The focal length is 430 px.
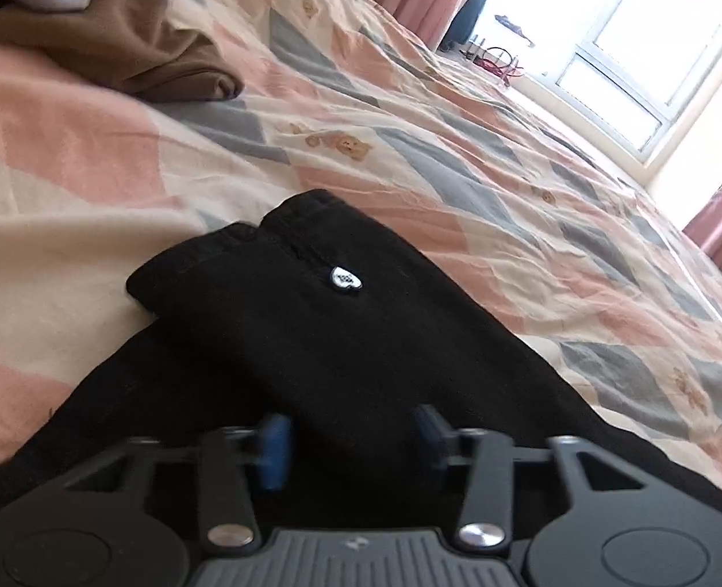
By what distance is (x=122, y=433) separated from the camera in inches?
4.66

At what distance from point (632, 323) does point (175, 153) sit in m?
0.462

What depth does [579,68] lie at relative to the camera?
2.036 metres

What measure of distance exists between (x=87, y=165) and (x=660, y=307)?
0.678 meters

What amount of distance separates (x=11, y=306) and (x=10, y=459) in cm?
6.5

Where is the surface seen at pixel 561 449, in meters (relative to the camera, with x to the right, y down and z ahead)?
(0.045, 0.034, 0.085)

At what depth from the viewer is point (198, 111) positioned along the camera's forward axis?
1.027 feet

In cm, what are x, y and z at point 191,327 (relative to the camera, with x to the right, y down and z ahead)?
(-6.1, 1.2, 14.7)

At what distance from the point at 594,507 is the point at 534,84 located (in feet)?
8.213

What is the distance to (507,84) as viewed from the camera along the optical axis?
1.933m

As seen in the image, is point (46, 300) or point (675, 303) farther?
point (675, 303)

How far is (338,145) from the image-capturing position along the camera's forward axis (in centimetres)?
37.0

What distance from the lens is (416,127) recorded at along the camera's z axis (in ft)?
1.591

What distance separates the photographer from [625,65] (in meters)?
1.917

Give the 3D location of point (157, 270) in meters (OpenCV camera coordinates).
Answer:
(-0.081, -0.010, 0.159)

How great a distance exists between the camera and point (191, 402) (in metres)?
0.137

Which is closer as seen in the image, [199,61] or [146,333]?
[146,333]

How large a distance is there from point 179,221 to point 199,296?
59mm

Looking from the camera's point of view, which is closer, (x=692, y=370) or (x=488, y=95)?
(x=692, y=370)

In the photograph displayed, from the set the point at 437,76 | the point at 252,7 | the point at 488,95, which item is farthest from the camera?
the point at 488,95

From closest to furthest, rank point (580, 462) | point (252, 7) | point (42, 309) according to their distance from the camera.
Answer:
1. point (580, 462)
2. point (42, 309)
3. point (252, 7)

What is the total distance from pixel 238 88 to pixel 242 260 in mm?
257

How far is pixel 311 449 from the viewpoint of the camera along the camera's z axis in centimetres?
14.1
